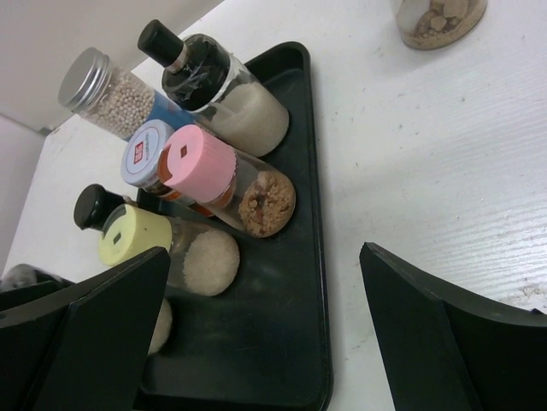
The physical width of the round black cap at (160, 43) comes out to 3.0 centimeters.
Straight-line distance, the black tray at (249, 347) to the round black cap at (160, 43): 24.2 centimeters.
